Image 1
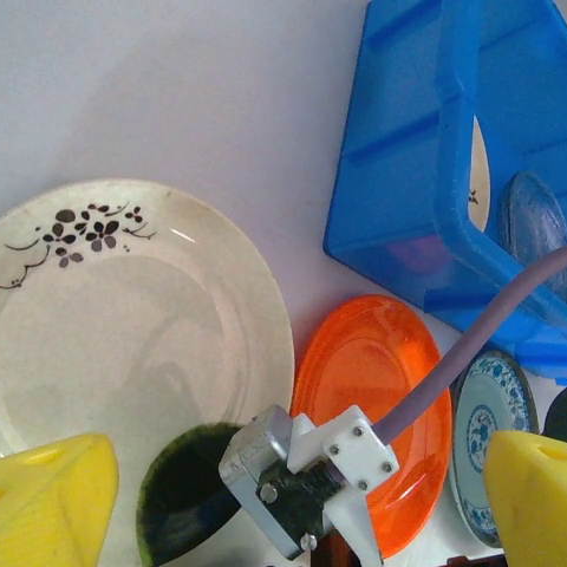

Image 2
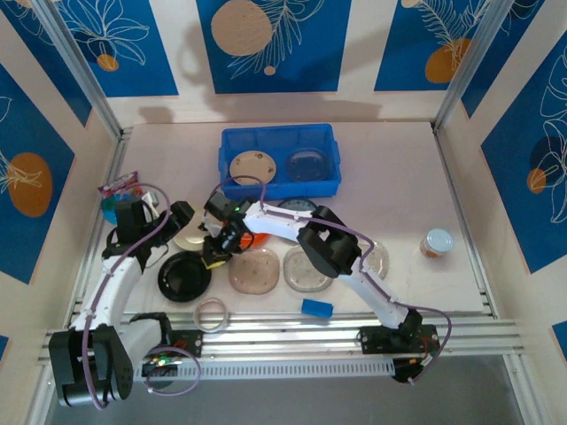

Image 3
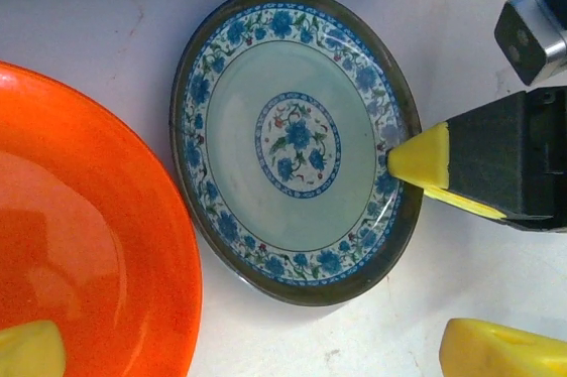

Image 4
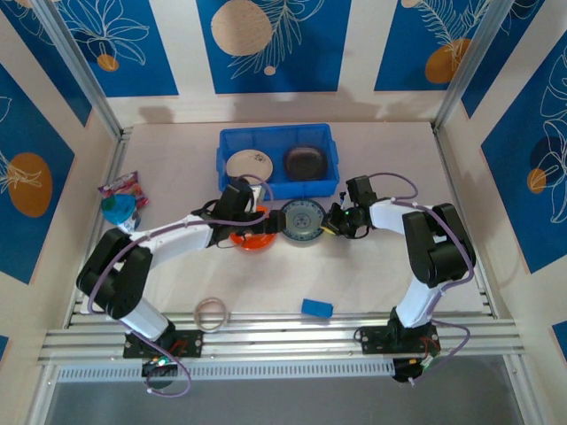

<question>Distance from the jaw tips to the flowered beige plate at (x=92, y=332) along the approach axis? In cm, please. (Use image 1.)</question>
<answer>8.6 centimetres</answer>
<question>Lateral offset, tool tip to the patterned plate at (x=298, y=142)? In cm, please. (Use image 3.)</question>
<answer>right: 2.4 centimetres</answer>
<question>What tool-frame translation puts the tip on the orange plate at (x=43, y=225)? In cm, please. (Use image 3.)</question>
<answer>left: 7.1 centimetres; up: 0.3 centimetres; forward: 4.7 centimetres</answer>
